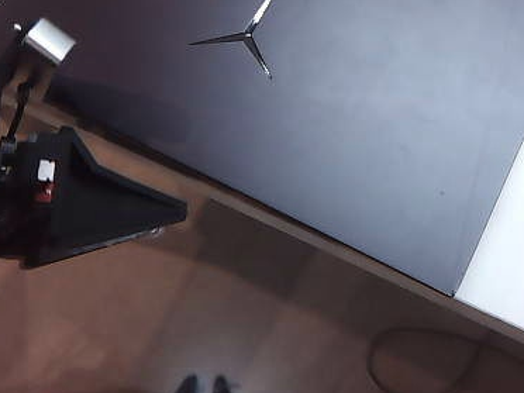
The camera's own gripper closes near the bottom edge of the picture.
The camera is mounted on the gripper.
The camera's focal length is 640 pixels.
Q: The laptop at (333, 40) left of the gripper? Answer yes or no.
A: No.
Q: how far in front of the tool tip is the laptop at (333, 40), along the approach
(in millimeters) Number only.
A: 319
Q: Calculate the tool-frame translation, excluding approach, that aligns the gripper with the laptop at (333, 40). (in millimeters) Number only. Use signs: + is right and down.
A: 48, 84
